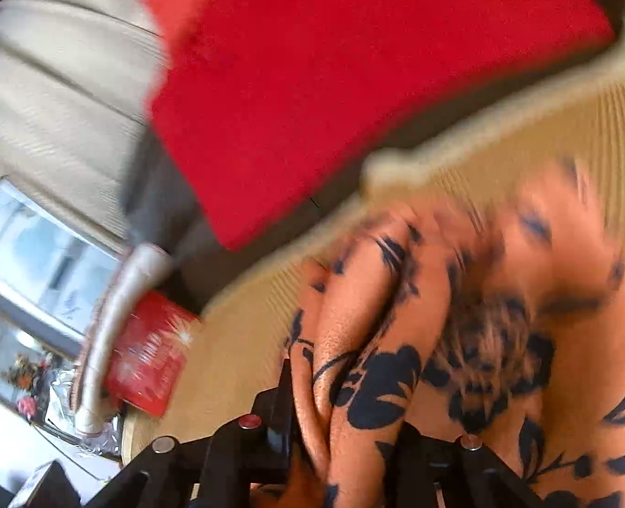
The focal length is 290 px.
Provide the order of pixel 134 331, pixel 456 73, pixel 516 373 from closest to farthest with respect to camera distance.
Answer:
pixel 516 373, pixel 456 73, pixel 134 331

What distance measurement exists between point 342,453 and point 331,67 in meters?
0.450

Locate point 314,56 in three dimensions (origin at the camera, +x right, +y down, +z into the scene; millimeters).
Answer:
(4, -310, 366)

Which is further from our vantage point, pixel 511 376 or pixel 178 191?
pixel 178 191

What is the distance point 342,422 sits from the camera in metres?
0.066

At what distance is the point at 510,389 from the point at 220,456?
0.449ft

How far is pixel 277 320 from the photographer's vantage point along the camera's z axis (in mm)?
336

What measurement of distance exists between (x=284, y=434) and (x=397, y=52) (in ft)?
1.406

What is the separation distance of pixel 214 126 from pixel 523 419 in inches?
24.14

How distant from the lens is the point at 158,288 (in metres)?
0.754

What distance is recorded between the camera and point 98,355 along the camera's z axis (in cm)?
52.1

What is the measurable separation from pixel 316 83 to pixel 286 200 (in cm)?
21.1

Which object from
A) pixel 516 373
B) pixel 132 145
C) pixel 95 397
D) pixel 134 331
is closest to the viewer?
pixel 516 373

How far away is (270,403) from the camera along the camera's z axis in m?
0.086

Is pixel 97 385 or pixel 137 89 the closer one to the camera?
pixel 97 385

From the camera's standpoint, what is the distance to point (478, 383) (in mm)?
120

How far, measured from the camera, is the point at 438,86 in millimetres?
305

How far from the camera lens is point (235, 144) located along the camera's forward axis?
50.0 centimetres

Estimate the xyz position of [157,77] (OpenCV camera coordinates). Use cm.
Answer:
(-50.1, -60.6, 70.8)

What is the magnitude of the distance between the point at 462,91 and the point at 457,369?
34.4 cm

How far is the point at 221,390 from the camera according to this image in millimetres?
350

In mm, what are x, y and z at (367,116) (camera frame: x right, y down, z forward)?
(77, -199, 369)

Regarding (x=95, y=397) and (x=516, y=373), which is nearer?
(x=516, y=373)
